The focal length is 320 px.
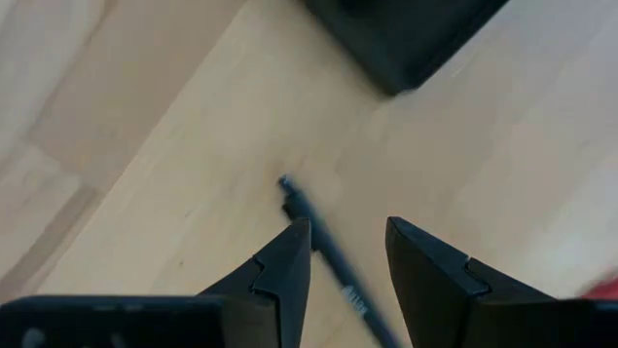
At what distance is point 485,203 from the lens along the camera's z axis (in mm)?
163

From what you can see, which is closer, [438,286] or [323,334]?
[438,286]

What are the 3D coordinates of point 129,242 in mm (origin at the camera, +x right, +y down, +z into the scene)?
(-93, 35, 163)

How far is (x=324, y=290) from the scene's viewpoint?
0.168 meters

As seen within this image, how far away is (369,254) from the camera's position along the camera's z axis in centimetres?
16.6

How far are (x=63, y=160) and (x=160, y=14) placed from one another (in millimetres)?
87

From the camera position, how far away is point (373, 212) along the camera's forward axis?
0.163 metres

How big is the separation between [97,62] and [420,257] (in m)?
0.166

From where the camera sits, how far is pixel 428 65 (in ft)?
0.492

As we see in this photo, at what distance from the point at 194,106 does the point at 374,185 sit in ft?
0.319

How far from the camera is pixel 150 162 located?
0.515ft

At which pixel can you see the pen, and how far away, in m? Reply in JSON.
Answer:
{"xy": [329, 256], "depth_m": 0.164}

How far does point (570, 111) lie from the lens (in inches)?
6.16

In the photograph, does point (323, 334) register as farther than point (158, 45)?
Yes

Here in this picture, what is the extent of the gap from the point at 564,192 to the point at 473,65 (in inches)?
3.30

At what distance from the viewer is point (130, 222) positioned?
0.161 m

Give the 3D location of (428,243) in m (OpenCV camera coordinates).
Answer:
(0.031, 0.018, 0.081)
